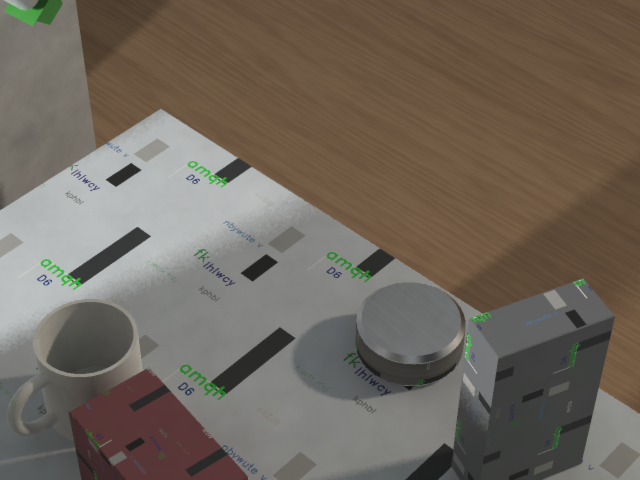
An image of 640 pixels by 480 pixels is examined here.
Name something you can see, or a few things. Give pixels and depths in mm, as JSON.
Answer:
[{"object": "mug", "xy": [77, 350], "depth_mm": 1077}]

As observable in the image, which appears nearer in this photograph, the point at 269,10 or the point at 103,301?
the point at 103,301

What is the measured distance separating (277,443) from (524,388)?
0.210 meters

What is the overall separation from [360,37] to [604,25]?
0.492 meters

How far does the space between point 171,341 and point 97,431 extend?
17.4cm

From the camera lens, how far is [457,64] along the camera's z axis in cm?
272.3

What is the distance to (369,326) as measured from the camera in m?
1.084

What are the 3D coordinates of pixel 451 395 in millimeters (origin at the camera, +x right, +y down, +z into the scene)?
(101, 120, 1081)

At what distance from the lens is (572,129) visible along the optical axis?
101.83 inches

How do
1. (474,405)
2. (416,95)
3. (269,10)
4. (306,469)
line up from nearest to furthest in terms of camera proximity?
(474,405), (306,469), (416,95), (269,10)

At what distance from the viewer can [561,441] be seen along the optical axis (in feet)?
3.282

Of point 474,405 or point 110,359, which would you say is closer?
point 474,405

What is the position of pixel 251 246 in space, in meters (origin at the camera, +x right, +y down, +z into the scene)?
(-0.058, 0.006, 1.195)

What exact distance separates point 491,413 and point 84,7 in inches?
82.20

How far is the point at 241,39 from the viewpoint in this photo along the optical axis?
9.107 ft

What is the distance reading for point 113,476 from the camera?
94.7 cm

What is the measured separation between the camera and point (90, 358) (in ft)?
3.570

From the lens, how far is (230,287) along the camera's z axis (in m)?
1.161
